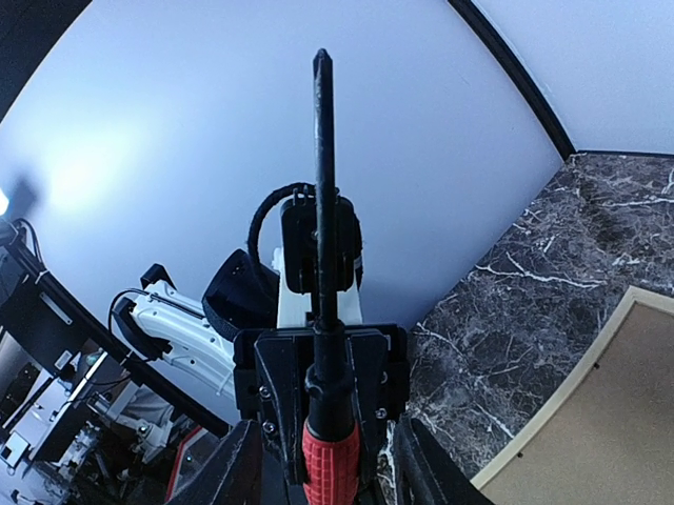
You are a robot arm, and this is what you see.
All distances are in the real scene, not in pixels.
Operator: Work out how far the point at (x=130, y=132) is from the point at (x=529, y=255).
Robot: About 74.8 cm.
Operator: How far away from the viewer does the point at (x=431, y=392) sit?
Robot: Depth: 51.6 cm.
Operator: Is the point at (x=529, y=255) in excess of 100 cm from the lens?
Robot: no
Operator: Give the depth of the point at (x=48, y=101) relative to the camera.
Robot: Somewhere near 52.0 cm.
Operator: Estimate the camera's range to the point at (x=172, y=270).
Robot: 63.5 cm or so.
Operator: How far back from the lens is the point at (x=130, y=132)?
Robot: Estimated at 56.6 cm.
